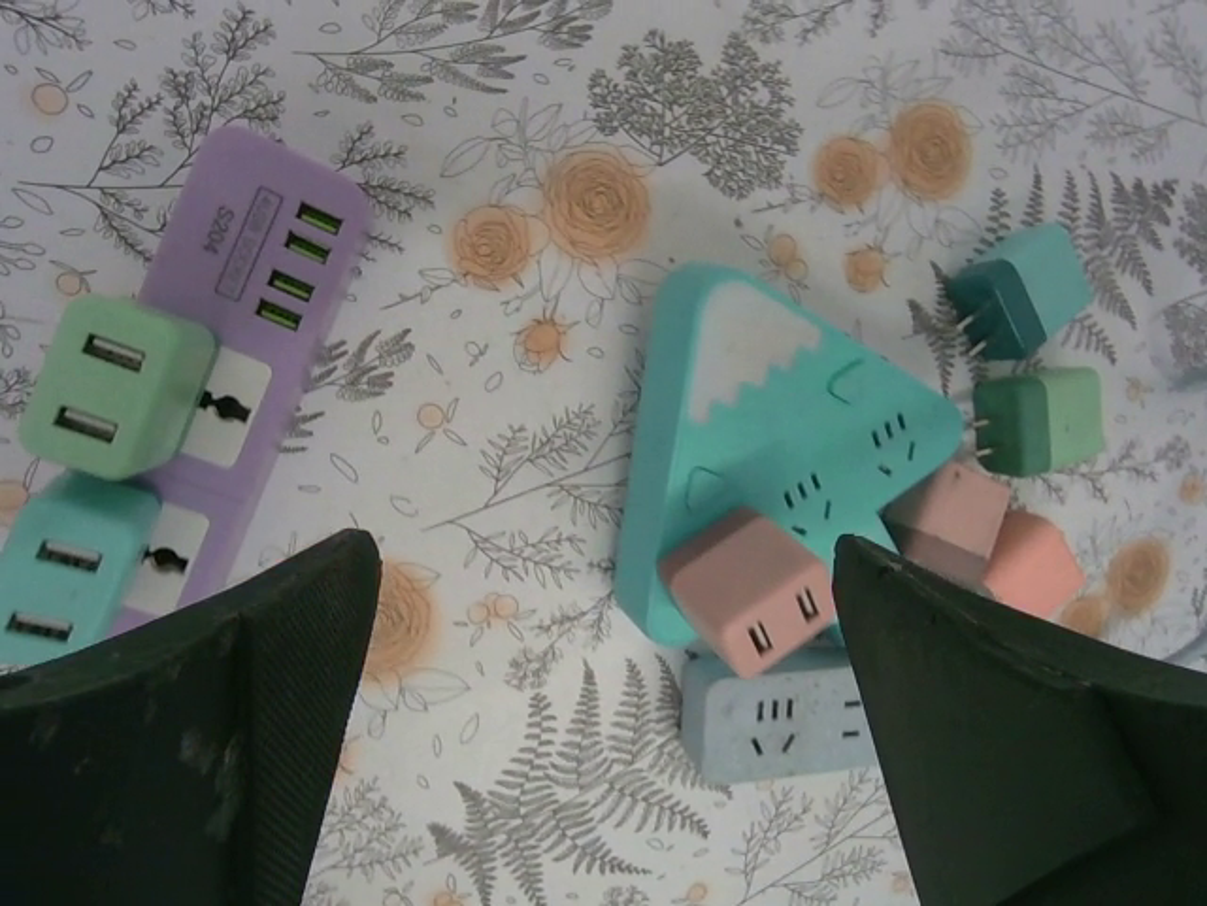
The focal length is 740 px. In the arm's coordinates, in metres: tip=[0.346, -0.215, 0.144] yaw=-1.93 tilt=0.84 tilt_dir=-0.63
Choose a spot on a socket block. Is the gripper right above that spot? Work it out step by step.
Socket block: at (774, 721)
Spot straight below the gripper: (506, 481)
Gap right in the picture ≈ 0.101 m
Gap up in the picture ≈ -0.096 m
Picture right, in the arm's axes = (cos(yaw), sin(yaw)) = (cos(-1.93), sin(-1.93)) = (-0.352, -0.936)
Picture up, in the arm's axes = (-sin(yaw), cos(yaw)) = (0.936, -0.352)
Move = gap right × picture right + gap up × picture up = 0.101 × (-0.352, -0.936) + (-0.096) × (0.936, -0.352) = (-0.125, -0.061) m
Goal = tip + move = (0.346, -0.215) + (-0.125, -0.061) = (0.221, -0.276) m
Length of the move = √((-0.125)² + (-0.061)²) = 0.139 m
Lined up (within 0.02 m)? 0.139 ≥ 0.02, so no
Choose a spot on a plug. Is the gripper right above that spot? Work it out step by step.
Plug: at (749, 595)
Spot straight below the gripper: (506, 481)
Gap right in the picture ≈ 0.062 m
Gap up in the picture ≈ -0.029 m
Picture right, in the arm's axes = (cos(yaw), sin(yaw)) = (cos(-1.93), sin(-1.93)) = (-0.352, -0.936)
Picture up, in the arm's axes = (-sin(yaw), cos(yaw)) = (0.936, -0.352)
Move = gap right × picture right + gap up × picture up = 0.062 × (-0.352, -0.936) + (-0.029) × (0.936, -0.352) = (-0.049, -0.048) m
Goal = tip + move = (0.346, -0.215) + (-0.049, -0.048) = (0.297, -0.263) m
Length of the move = √((-0.049)² + (-0.048)²) = 0.069 m
Lined up (within 0.02 m)? 0.069 ≥ 0.02, so no
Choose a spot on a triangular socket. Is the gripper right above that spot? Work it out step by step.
Triangular socket: at (755, 404)
Spot straight below the gripper: (506, 481)
Gap right in the picture ≈ 0.079 m
Gap up in the picture ≈ 0.028 m
Picture right, in the arm's axes = (cos(yaw), sin(yaw)) = (cos(-1.93), sin(-1.93)) = (-0.352, -0.936)
Picture up, in the arm's axes = (-sin(yaw), cos(yaw)) = (0.936, -0.352)
Move = gap right × picture right + gap up × picture up = 0.079 × (-0.352, -0.936) + 0.028 × (0.936, -0.352) = (-0.002, -0.084) m
Goal = tip + move = (0.346, -0.215) + (-0.002, -0.084) = (0.344, -0.299) m
Length of the move = √((-0.002)² + (-0.084)²) = 0.084 m
Lined up (within 0.02 m)? 0.084 ≥ 0.02, so no
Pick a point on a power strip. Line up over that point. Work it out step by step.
Power strip: at (255, 216)
Spot straight below the gripper: (506, 481)
Gap right in the picture ≈ -0.078 m
Gap up in the picture ≈ 0.084 m
Picture right, in the arm's axes = (cos(yaw), sin(yaw)) = (cos(-1.93), sin(-1.93)) = (-0.352, -0.936)
Picture up, in the arm's axes = (-sin(yaw), cos(yaw)) = (0.936, -0.352)
Move = gap right × picture right + gap up × picture up = -0.078 × (-0.352, -0.936) + 0.084 × (0.936, -0.352) = (0.106, 0.043) m
Goal = tip + move = (0.346, -0.215) + (0.106, 0.043) = (0.452, -0.172) m
Length of the move = √(0.106² + 0.043²) = 0.114 m
Lined up to begin with (within 0.02 m)? 0.114 ≥ 0.02, so no
